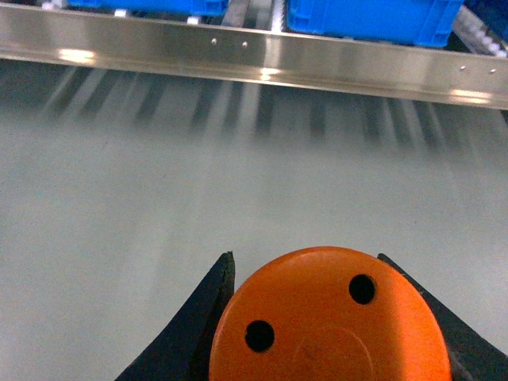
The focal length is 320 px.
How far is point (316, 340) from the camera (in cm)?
6.2
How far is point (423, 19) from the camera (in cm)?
56.4
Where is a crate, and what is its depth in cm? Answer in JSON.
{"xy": [422, 23], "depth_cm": 57.0}
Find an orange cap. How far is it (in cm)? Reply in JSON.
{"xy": [325, 313], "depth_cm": 6.4}
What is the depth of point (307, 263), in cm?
6.8
